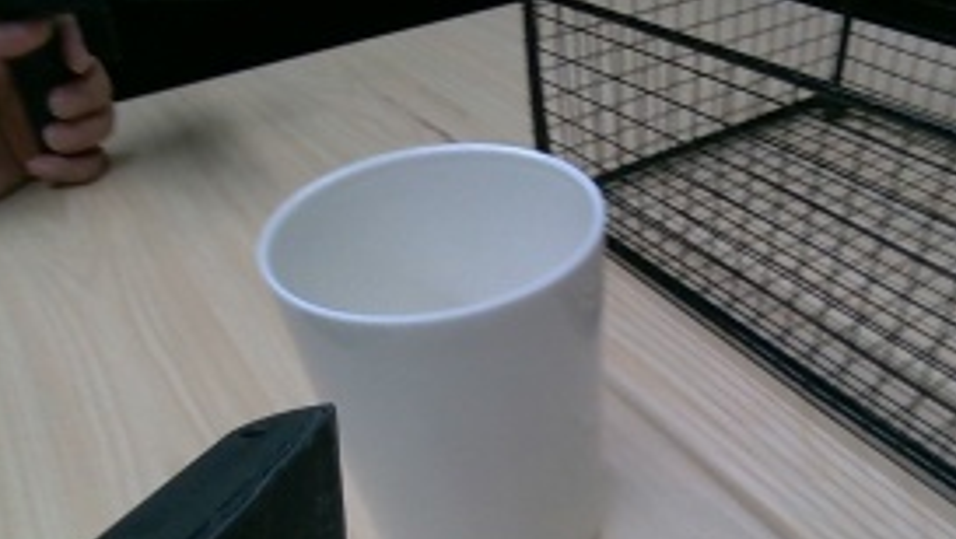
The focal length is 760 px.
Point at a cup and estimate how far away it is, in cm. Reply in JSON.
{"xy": [442, 362], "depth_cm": 14.3}
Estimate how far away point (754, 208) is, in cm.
35.8
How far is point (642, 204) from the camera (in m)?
0.365
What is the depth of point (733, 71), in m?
0.484
